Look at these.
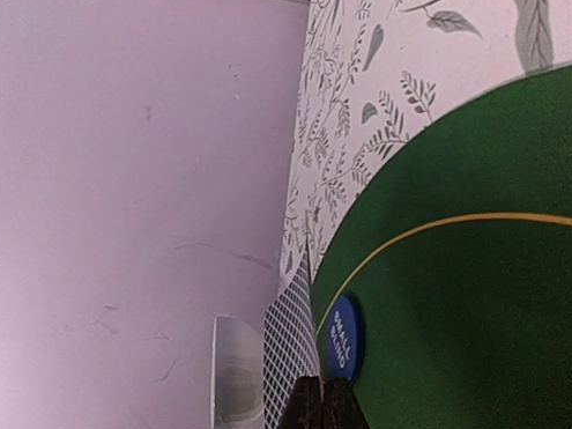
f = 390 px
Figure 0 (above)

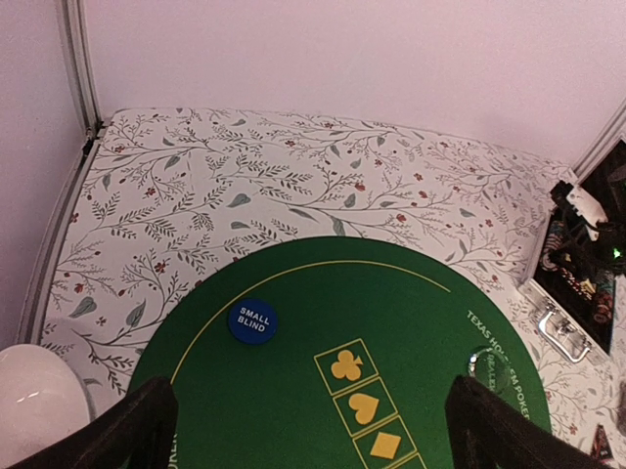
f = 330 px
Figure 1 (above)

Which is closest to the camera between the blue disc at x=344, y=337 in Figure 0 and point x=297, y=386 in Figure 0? point x=297, y=386 in Figure 0
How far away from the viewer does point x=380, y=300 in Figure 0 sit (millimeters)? Maybe 163 mm.
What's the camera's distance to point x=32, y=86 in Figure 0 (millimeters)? 422 mm or so.
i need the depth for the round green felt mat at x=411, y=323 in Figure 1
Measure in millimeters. Around 355 mm.
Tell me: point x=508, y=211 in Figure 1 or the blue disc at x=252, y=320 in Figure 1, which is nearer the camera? Pretty sure it's the blue disc at x=252, y=320 in Figure 1.
